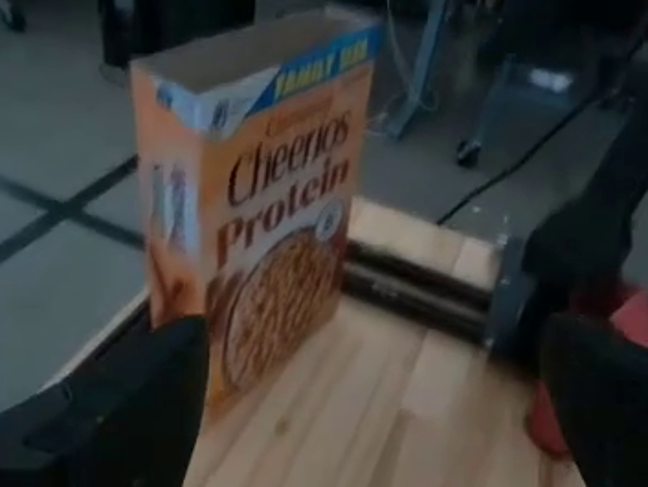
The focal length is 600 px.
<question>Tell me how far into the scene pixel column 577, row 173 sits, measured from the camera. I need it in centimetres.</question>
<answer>Around 276.6 centimetres</answer>
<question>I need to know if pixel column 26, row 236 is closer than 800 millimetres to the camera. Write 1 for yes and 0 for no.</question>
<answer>0</answer>
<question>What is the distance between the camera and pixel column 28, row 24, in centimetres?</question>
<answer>Around 334.9 centimetres</answer>
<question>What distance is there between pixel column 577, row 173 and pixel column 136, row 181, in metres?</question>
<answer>Around 1.971 metres</answer>
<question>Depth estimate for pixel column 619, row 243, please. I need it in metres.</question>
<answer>Around 0.505 metres</answer>
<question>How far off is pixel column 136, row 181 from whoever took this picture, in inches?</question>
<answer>Around 91.3 inches</answer>
